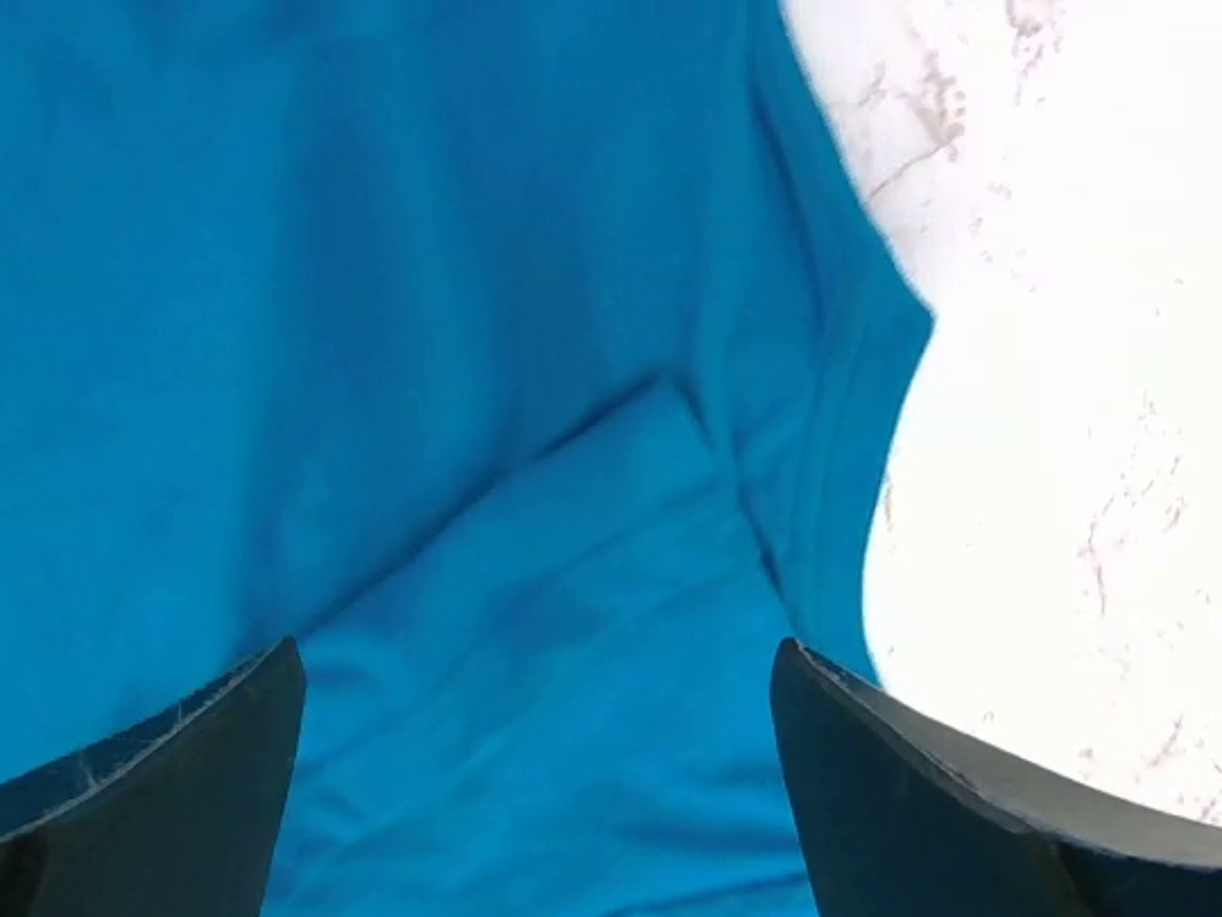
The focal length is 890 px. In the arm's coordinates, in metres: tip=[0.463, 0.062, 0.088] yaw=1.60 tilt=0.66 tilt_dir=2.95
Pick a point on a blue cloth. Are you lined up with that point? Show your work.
Blue cloth: pixel (440, 453)
Where the gripper would land if lowered straight down: (488, 569)
Error right in the image ≈ -0.011 m
Error up in the image ≈ 0.028 m
Image right, in the arm's axes = (cos(yaw), sin(yaw)) = (cos(1.60), sin(1.60)) = (-0.029, 1.000)
Image up, in the arm's axes = (-sin(yaw), cos(yaw)) = (-1.000, -0.029)
Move = error right × image right + error up × image up = -0.011 × (-0.029, 1.000) + 0.028 × (-1.000, -0.029) = (-0.028, -0.012) m
New position = tip + move = (0.463, 0.062) + (-0.028, -0.012) = (0.435, 0.050) m
Distance to move = √((-0.028)² + (-0.012)²) = 0.030 m
Lined up (within 0.02 m)? 0.030 ≥ 0.02, so no
